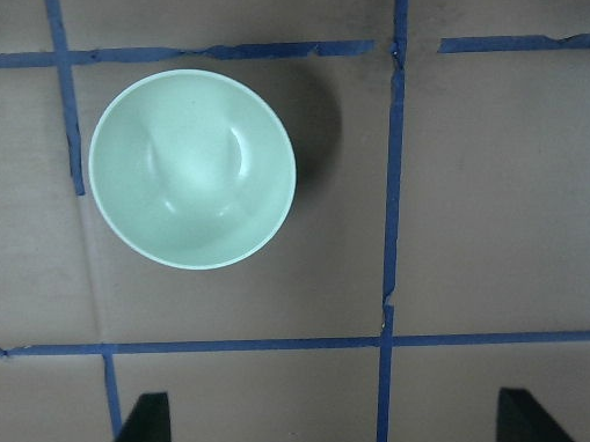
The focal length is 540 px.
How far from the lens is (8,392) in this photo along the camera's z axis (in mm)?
460

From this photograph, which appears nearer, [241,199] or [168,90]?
[168,90]

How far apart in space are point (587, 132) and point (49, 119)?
38.2cm

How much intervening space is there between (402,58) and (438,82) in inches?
1.20

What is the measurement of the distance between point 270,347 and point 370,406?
0.10m

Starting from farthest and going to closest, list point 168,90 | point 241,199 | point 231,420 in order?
point 231,420 → point 241,199 → point 168,90

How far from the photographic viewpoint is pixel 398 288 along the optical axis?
424 mm

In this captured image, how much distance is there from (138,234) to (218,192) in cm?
6.4

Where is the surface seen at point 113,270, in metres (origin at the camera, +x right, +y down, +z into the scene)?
(-0.142, 0.038, 0.420)

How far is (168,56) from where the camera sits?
0.36 m

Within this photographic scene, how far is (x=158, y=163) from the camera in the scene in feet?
1.27

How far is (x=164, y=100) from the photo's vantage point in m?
0.36

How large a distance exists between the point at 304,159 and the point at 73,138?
0.545 feet

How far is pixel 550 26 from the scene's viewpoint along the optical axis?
1.161 feet

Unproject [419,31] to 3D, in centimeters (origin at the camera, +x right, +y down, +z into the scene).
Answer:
(8.3, -12.7, 35.6)

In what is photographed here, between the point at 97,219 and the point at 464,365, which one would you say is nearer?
the point at 97,219

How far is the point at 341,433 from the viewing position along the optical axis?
0.47 metres

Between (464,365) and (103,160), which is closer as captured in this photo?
(103,160)

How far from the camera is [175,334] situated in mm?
440

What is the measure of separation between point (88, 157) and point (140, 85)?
0.202 feet

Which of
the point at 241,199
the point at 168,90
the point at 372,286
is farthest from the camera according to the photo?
the point at 372,286

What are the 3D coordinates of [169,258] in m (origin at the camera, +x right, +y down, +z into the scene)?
(-0.088, 0.026, 0.378)

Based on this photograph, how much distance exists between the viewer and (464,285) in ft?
1.39
